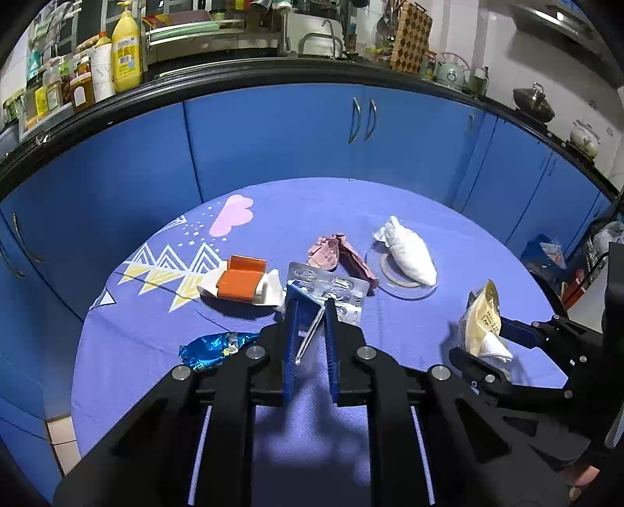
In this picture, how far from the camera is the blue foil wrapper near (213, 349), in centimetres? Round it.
It's roughly 14 centimetres from the lens.

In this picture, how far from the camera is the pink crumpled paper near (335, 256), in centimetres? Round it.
It's roughly 24 centimetres from the lens.

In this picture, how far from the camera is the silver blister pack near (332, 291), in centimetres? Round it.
It's roughly 18 centimetres from the lens.

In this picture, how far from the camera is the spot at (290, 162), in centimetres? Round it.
It's roughly 46 centimetres from the lens.

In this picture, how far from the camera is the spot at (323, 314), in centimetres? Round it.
It's roughly 11 centimetres from the lens.

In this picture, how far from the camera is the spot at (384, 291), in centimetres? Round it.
It's roughly 23 centimetres from the lens.

